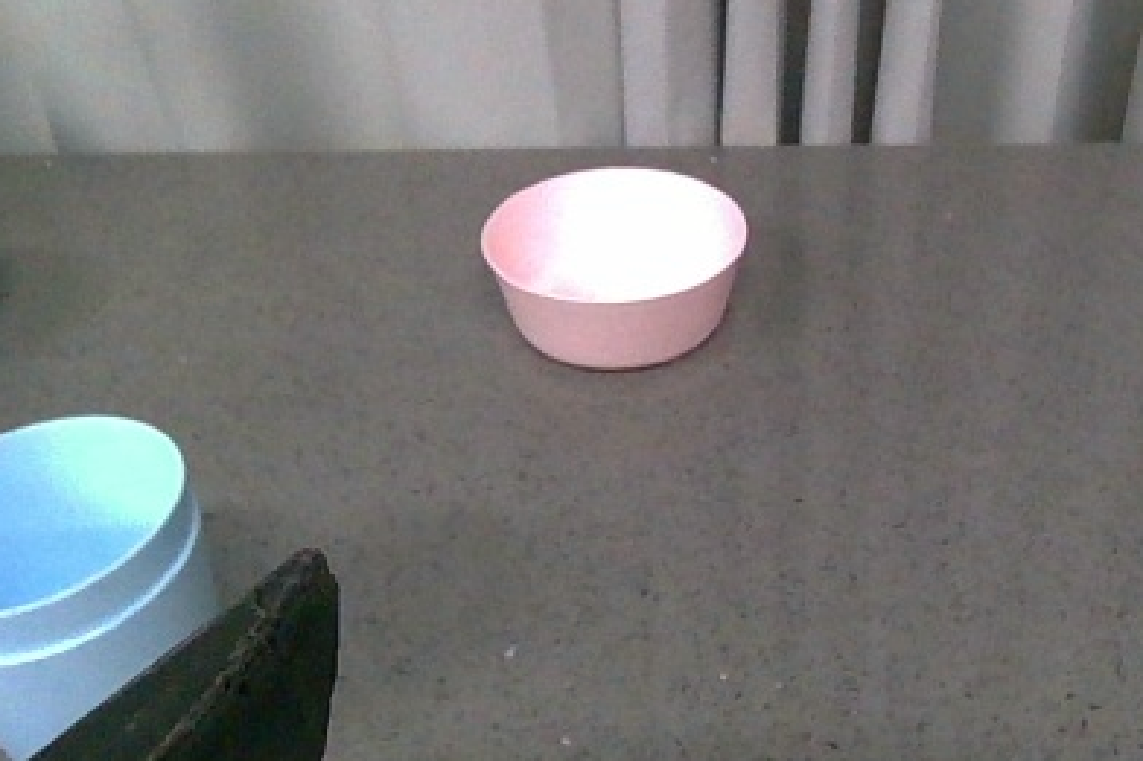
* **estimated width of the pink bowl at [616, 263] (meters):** 0.113
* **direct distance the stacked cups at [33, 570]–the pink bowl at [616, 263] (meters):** 0.297
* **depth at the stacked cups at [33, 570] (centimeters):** 34.3
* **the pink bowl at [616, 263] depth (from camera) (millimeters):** 577
